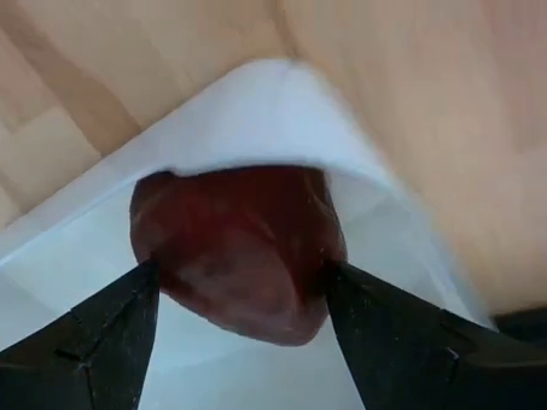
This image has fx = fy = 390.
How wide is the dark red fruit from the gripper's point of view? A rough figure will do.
60 mm.
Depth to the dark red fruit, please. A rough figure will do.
99 mm.
